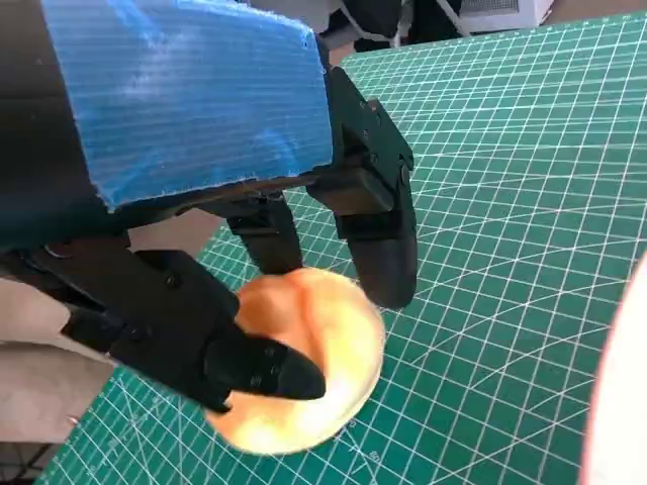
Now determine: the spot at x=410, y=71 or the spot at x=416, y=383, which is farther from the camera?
Probably the spot at x=410, y=71.

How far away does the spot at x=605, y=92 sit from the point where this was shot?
It's 203 mm away.

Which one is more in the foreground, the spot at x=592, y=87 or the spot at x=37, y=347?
Pretty sure it's the spot at x=592, y=87.

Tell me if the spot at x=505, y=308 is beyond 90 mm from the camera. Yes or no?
Yes.

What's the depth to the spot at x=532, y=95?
Close to 225 mm.

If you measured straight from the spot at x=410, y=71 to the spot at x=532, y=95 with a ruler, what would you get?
roughly 99 mm

